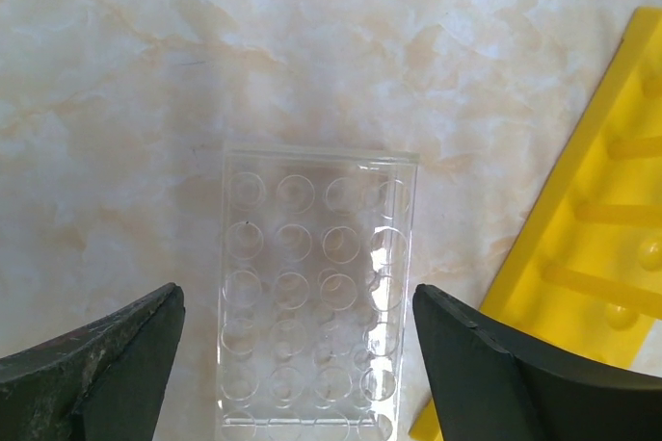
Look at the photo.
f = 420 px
Question: The gripper must shift which way to line up with the yellow holed rack at (x=624, y=213), left or right?
Answer: right

Question: How far in front of the tool tip does the yellow holed rack at (x=624, y=213) sit along the tool axis, ignoring sideways offset?
Answer: roughly 1.3 in

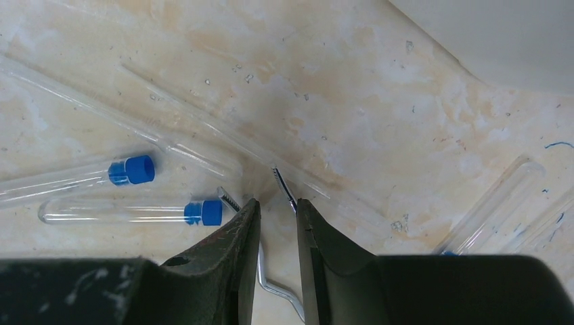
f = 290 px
Question: The gripper must shift which way to line up with the blue-capped tube at (x=130, y=170), left or right?
Answer: left

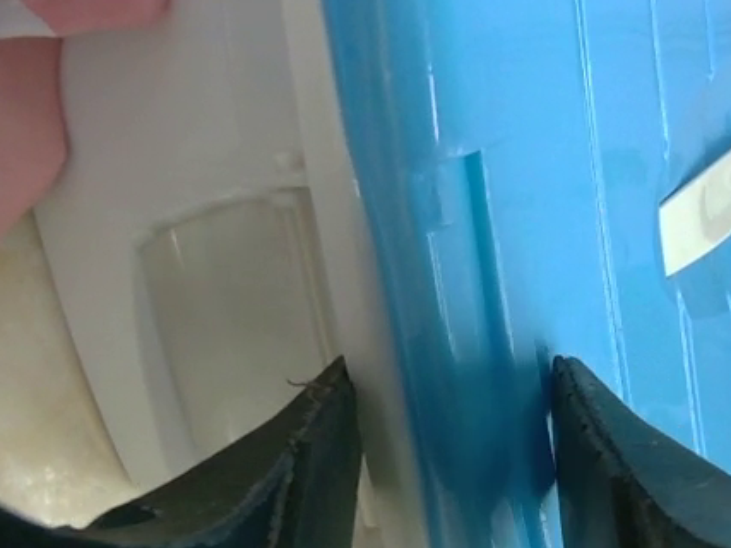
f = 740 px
Question: The gripper must shift which way to line up with the blue lid at (x=579, y=7), left or right?
Answer: right

